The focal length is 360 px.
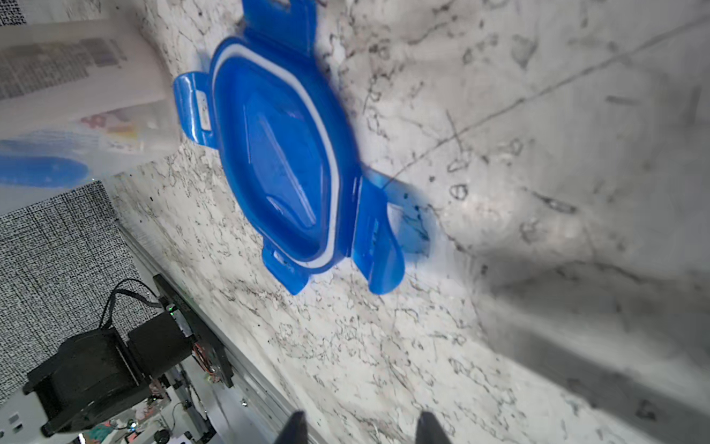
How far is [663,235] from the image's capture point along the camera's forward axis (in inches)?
2.46

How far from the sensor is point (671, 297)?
65 mm

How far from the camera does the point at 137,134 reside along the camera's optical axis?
20.0 centimetres

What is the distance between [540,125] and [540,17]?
0.70 inches

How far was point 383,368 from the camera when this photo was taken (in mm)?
153

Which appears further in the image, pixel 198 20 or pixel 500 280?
pixel 198 20

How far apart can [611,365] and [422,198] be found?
5.7cm

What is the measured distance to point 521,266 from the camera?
86 millimetres

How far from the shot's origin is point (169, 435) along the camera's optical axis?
126.1 cm

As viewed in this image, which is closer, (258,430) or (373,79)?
(373,79)

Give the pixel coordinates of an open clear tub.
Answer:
(1, 102)

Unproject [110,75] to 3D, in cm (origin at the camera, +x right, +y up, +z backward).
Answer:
(-12.2, 6.8, -18.3)

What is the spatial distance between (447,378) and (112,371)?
1.306ft

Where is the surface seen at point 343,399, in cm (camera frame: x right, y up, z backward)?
(-0.7, -9.3, -20.1)

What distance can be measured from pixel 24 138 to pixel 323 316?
153 millimetres

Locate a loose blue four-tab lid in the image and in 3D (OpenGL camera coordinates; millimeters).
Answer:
[291, 157], at (-24, 22, -137)

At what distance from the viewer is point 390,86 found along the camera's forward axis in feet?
0.308

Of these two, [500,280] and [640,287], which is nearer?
[640,287]

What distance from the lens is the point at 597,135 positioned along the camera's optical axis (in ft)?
0.211
